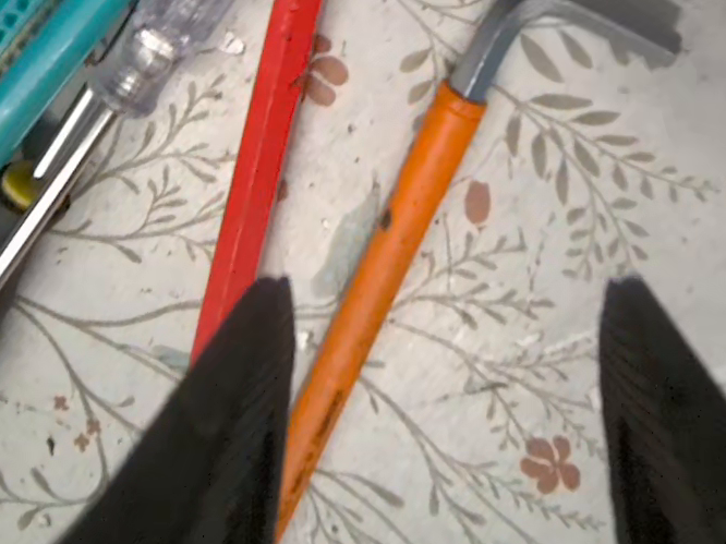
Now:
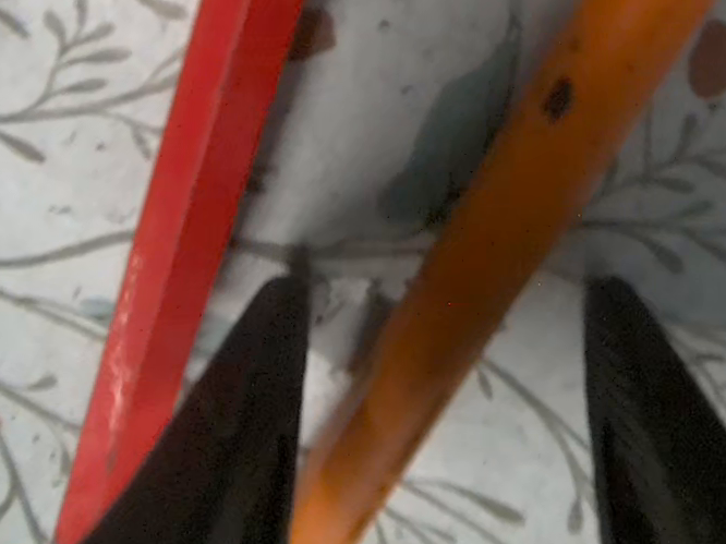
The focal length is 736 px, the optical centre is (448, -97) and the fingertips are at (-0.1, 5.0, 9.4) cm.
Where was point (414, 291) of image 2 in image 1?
[326, 332]
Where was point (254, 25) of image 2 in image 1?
[259, 178]
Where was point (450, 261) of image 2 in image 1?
[342, 312]
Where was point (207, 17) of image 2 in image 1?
[237, 175]
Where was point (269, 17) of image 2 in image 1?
[265, 175]
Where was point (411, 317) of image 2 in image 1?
[324, 346]
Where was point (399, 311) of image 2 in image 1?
[322, 349]
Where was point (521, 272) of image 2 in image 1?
[378, 324]
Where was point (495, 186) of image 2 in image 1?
[365, 271]
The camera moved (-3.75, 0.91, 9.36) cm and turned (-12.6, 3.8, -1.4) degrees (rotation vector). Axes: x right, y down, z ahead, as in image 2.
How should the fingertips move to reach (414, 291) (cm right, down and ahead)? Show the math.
Same point in image 1: (326, 332)
Lens distortion: small, but non-square pixels can throw off triangulation
Estimated depth ~ 8.8 cm
Right of the camera ~ -0.4 cm
Down from the camera ~ 4.4 cm
From the fingertips = (right, down, depth) - fingertips = (-0.4, 4.4, 8.8) - (-0.1, 5.0, 9.4) = (-0.3, -0.6, -0.6) cm
Would the fingertips close on that exact spot? yes
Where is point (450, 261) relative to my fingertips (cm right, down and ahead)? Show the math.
Same point in image 1: (342, 312)
Lens distortion: small
Corrected for the turn = (342, 312) rotated by (12.6, -3.8, 1.4) degrees = (296, 121)
Parallax in x = 296 - 450 = -154 px
Pixels from centre = 296 - 448 = -152 px
Depth = (focal length * move right - pixels from centre * move ahead) / parallax = (736 * (-3.75) - (-152) * 9.36) / (-154) = (-2760 - (-1422.72)) / (-154) = -1337.28 / (-154) = 8.7 cm
Right of the camera ~ 0.0 cm
Down from the camera ~ 4.0 cm
From the fingertips = (right, down, depth) - fingertips = (0.0, 4.0, 8.7) - (-0.1, 5.0, 9.4) = (0.1, -1.0, -0.7) cm
Would the fingertips close on that exact spot? maybe
